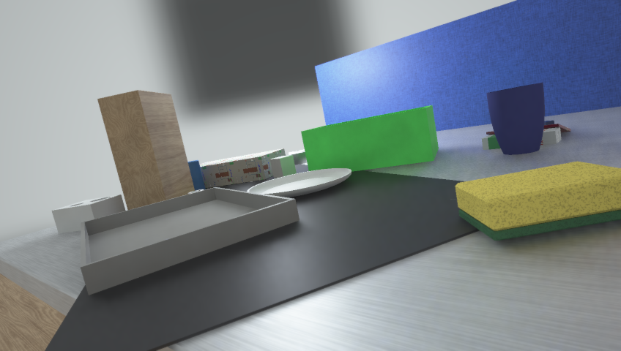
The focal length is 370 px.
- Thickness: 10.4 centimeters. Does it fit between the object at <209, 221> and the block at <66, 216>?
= No
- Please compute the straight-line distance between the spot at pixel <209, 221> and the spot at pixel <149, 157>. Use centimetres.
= 22.5
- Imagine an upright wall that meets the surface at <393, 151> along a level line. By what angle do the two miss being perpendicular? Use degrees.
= 90
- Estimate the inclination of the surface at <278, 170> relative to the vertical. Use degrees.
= 1
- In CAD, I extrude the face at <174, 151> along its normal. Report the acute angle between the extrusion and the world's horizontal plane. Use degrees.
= 0
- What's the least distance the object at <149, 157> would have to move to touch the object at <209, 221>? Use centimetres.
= 5.3
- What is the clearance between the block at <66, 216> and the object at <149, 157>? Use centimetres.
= 1.5
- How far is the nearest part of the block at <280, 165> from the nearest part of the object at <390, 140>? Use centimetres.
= 5.2
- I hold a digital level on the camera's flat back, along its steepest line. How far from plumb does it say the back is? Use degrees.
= 8
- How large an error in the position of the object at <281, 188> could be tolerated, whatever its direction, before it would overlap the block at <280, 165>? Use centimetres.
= 8.2
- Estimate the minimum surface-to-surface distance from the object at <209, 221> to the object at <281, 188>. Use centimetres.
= 1.5
